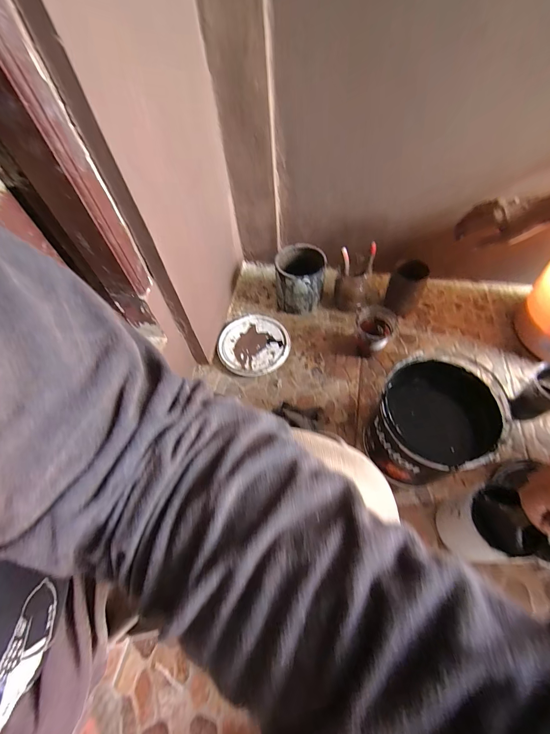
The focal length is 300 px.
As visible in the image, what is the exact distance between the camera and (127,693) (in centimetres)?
44.7

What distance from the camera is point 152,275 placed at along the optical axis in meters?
0.522

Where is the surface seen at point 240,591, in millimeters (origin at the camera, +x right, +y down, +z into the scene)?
(-11, 70, 94)

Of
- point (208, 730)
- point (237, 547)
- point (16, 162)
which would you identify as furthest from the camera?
point (208, 730)

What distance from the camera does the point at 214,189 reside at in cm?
75.7

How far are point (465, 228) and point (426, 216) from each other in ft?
0.642

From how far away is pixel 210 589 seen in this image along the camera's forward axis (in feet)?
0.317

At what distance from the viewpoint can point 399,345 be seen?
0.775 m

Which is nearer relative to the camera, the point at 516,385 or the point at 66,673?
the point at 66,673

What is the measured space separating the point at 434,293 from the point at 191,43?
2.606 feet

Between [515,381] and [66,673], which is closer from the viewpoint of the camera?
[66,673]

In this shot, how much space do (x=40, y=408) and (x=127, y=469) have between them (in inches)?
1.42

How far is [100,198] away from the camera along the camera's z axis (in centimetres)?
40.2

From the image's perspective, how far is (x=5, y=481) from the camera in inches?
3.82

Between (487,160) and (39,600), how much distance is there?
0.979 metres

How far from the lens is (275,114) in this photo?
0.642 metres

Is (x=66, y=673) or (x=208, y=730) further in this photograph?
(x=208, y=730)

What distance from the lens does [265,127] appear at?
0.667m

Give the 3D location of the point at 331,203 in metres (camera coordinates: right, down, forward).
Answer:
(0.152, -0.439, 0.810)

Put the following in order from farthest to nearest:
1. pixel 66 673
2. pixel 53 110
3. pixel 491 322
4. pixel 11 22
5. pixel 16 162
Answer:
pixel 491 322 → pixel 16 162 → pixel 53 110 → pixel 11 22 → pixel 66 673

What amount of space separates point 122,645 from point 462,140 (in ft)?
3.817

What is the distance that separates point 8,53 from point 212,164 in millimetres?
482

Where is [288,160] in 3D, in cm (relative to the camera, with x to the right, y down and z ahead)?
(3.3, -48.9, 71.7)
